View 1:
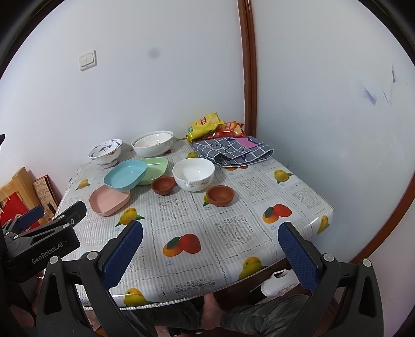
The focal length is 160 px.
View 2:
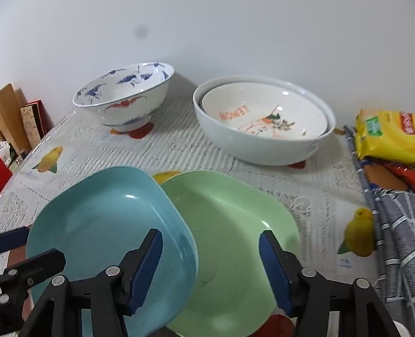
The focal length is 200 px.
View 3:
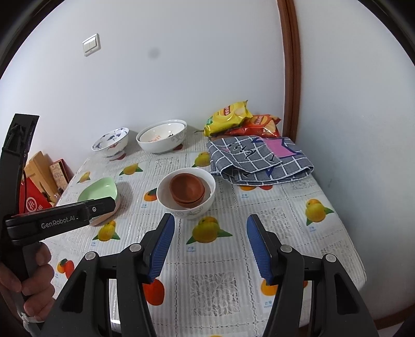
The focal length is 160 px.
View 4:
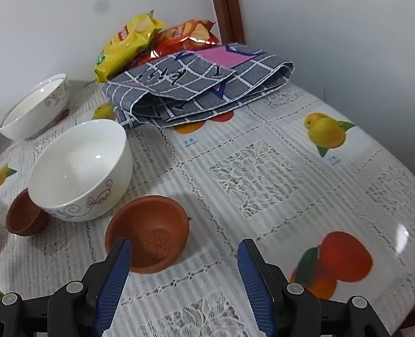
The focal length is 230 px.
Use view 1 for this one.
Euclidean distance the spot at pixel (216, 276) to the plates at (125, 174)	16.8 inches
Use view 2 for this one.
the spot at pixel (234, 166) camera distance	9.7 inches
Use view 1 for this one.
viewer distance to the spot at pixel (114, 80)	21.2 inches
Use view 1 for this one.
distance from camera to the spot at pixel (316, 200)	15.5 inches
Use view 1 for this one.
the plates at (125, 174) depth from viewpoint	19.2 inches
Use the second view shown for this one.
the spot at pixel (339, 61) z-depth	9.7 inches
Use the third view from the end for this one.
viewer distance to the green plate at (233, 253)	6.6 inches
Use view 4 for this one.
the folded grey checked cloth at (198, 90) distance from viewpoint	12.1 inches
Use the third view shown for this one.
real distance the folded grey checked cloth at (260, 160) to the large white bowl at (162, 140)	11.7 inches
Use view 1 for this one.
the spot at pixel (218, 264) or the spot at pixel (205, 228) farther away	the spot at pixel (205, 228)
